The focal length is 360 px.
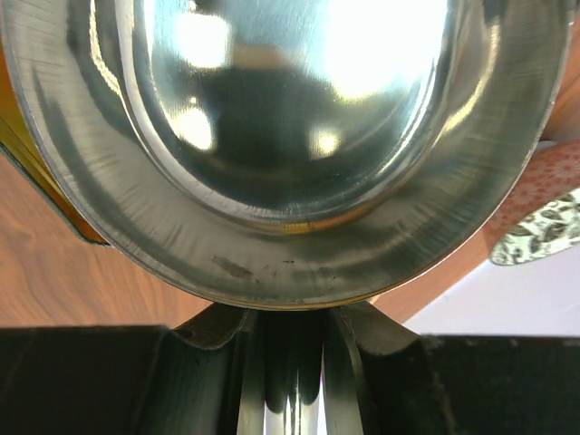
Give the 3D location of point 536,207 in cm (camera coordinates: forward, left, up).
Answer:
(21.2, -14.4, 1.0)

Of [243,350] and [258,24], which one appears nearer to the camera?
[243,350]

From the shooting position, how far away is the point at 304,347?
10.4cm

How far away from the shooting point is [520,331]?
0.401 m

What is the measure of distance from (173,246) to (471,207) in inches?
3.32

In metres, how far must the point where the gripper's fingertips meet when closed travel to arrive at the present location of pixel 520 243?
0.238

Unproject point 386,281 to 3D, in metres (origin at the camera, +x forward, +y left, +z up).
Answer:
(0.096, -0.024, -0.016)

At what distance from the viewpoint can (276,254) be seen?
0.340ft

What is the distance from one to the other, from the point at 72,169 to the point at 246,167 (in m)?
0.047

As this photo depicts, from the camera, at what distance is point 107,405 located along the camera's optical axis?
0.103ft

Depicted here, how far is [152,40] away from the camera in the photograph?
0.334ft

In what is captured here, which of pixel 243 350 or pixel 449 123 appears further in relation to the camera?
pixel 449 123

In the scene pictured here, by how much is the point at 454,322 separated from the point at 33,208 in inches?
19.52

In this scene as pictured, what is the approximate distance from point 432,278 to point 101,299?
362mm

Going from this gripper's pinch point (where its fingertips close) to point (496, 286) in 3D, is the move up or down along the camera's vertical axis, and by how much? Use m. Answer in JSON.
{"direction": "down", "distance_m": 0.060}

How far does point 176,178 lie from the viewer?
109mm

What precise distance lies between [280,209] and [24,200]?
0.494 ft

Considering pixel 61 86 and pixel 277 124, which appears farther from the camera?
pixel 277 124

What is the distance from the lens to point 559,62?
0.095 m

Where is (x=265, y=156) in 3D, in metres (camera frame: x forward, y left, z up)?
(0.112, 0.010, 0.021)

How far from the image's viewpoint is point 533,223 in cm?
29.9

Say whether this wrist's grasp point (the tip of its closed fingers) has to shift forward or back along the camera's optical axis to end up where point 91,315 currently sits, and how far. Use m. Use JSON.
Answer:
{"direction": "forward", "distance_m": 0.149}

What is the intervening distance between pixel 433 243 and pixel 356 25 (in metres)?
0.068

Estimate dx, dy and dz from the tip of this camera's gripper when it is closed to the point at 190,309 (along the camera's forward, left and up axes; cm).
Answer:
(18.7, 9.9, -6.4)

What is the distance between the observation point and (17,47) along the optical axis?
0.252 feet
